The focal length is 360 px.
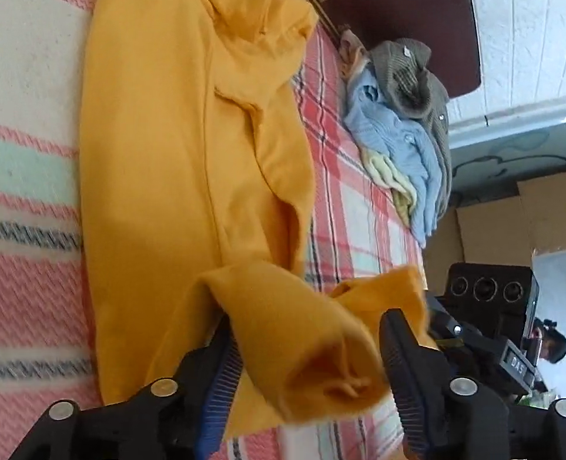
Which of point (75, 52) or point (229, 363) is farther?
point (75, 52)

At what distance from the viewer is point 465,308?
0.273 meters

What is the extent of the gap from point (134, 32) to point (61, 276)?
12.1cm

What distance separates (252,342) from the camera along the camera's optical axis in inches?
3.97

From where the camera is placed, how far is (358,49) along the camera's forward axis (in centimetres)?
46.9

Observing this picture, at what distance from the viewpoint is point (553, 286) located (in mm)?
2015

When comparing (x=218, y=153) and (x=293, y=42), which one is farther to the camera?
(x=293, y=42)

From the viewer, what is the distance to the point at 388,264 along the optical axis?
534 millimetres

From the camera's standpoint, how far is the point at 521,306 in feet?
0.765

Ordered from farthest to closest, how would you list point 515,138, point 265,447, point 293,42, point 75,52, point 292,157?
point 515,138 → point 293,42 → point 292,157 → point 265,447 → point 75,52

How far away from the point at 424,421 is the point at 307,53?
41.5 cm

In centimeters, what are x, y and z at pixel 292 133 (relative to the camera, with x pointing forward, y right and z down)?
(27.8, 0.7, -7.5)

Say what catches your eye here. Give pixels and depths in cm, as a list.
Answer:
- yellow shirt (173, 118): 17.1 cm

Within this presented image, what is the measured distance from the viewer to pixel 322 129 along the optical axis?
397 mm

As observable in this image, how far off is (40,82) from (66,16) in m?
0.042

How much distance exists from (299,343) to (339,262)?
27.9 centimetres

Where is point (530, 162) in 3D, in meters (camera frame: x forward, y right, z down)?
(1.081, 0.894, -0.248)

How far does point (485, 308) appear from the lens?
0.847 ft
